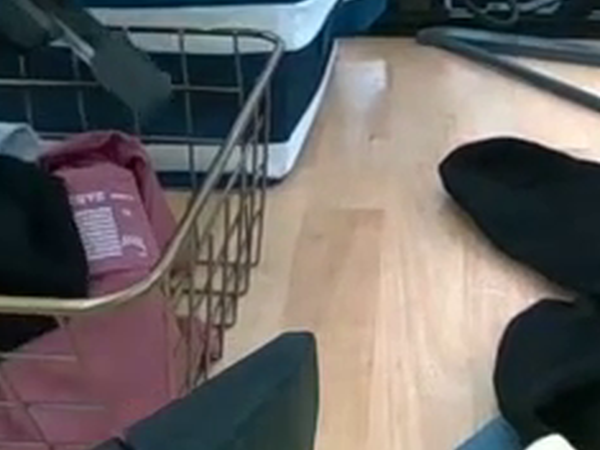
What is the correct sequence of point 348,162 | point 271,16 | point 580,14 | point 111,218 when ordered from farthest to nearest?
1. point 580,14
2. point 348,162
3. point 271,16
4. point 111,218

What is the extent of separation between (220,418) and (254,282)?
1.214 ft

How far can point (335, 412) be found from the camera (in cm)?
36.7

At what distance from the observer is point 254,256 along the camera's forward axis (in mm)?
465

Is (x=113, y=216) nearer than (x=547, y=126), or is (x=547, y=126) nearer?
(x=113, y=216)

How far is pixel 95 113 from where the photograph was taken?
19.52 inches

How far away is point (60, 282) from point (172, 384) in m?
0.06

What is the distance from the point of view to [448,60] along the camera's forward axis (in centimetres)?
68.6

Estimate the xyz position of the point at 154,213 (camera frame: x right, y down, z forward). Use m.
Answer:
(-0.067, -0.006, 0.412)

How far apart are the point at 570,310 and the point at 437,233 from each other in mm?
124

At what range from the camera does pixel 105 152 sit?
1.348 feet

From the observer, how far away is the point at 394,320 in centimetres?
41.4

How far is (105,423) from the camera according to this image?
0.34 m

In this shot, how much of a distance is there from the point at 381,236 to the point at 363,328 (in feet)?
0.27

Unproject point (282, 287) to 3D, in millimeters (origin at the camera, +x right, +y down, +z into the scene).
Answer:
(-8, 33, 445)

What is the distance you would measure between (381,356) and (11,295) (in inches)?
6.36

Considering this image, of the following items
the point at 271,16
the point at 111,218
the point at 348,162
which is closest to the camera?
the point at 111,218

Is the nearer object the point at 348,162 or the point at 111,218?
the point at 111,218

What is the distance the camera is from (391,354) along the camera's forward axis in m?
0.40

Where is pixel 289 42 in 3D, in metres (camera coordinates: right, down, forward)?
(-0.004, -0.100, 0.460)

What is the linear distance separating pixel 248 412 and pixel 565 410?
10.36 inches

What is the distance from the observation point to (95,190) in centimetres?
38.1

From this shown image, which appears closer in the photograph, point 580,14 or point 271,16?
point 271,16
